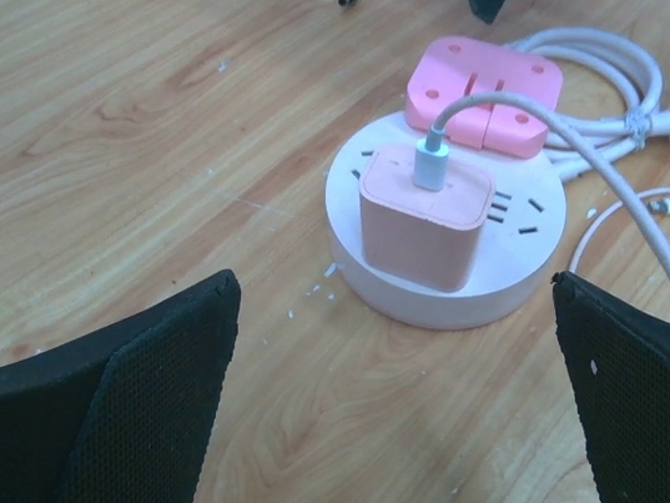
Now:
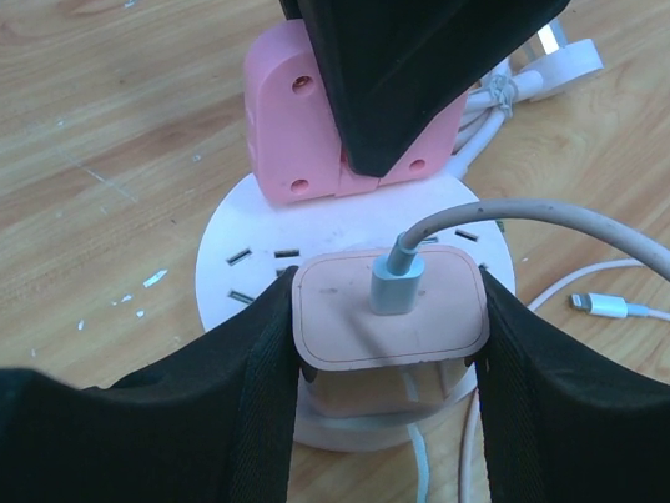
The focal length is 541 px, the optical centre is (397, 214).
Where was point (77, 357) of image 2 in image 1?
[297, 338]
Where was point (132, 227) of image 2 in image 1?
[299, 236]
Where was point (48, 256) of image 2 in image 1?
[244, 271]
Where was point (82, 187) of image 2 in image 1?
[248, 215]
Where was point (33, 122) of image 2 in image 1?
[189, 176]
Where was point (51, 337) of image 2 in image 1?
[273, 327]
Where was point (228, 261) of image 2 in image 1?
hidden
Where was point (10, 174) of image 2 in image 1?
[190, 217]
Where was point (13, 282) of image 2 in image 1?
hidden
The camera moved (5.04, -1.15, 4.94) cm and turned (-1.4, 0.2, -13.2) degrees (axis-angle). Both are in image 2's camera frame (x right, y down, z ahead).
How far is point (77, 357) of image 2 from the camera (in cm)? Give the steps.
Match in image 1: (297, 338)
Lens distortion: small
Corrected for the turn = (297, 338) rotated by (1.4, -0.2, 13.2) degrees = (271, 298)
Parallax in x = 271 - 77 = 194 px
Pixels from centre = 271 - 397 = -126 px
Depth = (focal length * move right - pixels from centre * move ahead) / parallax = (541 * 5.04 - (-126) * 4.94) / 194 = (2726.64 - (-622.44)) / 194 = 3349.08 / 194 = 17.3 cm
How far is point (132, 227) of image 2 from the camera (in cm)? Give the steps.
Match in image 1: (299, 236)
Lens distortion: small
Corrected for the turn = (299, 236) rotated by (1.4, -0.2, 13.2) degrees = (296, 200)
Parallax in x = 296 - 132 = 164 px
Pixels from centre = 296 - 397 = -101 px
Depth = (focal length * move right - pixels from centre * move ahead) / parallax = (541 * 5.04 - (-101) * 4.94) / 164 = (2726.64 - (-498.94)) / 164 = 3225.58 / 164 = 19.7 cm
